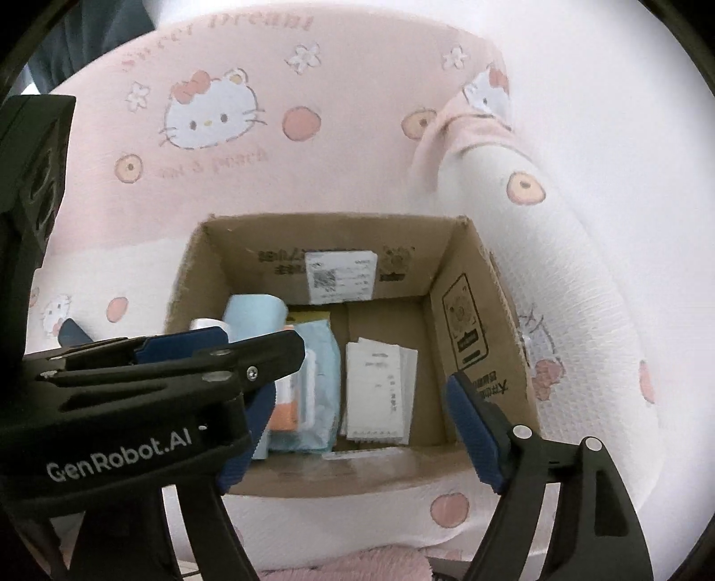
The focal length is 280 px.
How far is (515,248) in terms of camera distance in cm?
27.8

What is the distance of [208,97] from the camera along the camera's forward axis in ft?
1.04

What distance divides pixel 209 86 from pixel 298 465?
1.811ft

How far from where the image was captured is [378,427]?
0.32 meters

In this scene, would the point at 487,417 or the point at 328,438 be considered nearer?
the point at 487,417

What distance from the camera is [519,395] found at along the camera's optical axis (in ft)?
0.64

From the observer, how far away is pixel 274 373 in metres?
0.09

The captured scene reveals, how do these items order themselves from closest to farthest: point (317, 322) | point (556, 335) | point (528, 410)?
point (528, 410), point (556, 335), point (317, 322)

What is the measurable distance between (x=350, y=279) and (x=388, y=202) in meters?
0.25

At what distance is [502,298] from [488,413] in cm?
17.9

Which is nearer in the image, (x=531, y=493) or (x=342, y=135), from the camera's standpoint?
(x=531, y=493)

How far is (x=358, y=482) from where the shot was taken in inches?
6.16

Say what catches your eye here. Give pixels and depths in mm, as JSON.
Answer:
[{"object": "blanket", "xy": [313, 134], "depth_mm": 417}, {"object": "rolls", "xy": [255, 313], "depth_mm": 250}]

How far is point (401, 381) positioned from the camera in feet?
1.17

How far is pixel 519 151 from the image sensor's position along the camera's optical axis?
0.955 ft

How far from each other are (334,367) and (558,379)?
248 millimetres

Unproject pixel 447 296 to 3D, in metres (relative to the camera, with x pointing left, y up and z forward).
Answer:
(-0.109, 0.003, 0.326)

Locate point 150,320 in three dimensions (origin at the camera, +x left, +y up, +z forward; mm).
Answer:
(322, -33, 332)
